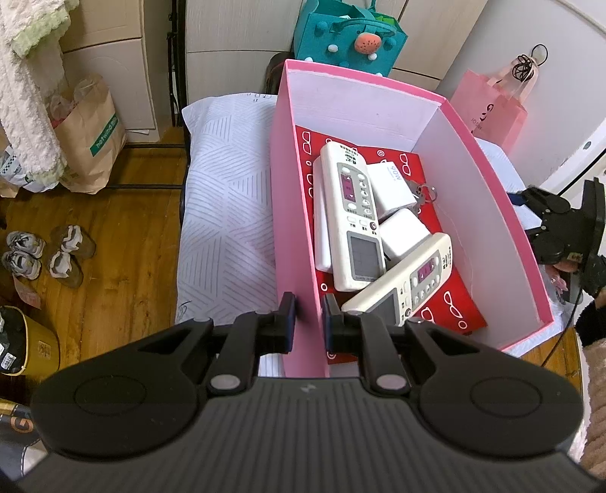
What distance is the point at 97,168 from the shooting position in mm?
739

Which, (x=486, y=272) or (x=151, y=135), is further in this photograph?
(x=151, y=135)

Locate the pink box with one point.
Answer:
[295,242]

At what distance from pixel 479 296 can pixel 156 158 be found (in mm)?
1254

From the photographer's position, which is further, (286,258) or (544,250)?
(544,250)

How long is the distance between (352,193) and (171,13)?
1.130 m

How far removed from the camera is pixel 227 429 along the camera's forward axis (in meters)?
0.045

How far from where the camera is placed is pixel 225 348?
0.236 ft

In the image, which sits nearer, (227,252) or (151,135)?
(227,252)

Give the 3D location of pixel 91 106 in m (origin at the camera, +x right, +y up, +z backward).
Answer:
(-0.681, 0.405, -0.633)

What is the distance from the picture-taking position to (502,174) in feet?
1.446

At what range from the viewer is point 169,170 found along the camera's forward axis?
107.3 cm

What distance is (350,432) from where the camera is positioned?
0.045 metres

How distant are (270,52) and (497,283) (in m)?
0.912

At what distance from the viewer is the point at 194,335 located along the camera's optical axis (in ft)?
0.251

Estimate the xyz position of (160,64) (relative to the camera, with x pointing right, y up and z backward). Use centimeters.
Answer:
(-58.7, 68.6, -87.5)

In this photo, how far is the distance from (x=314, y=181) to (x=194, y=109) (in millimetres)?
270

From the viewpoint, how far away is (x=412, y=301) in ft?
0.730
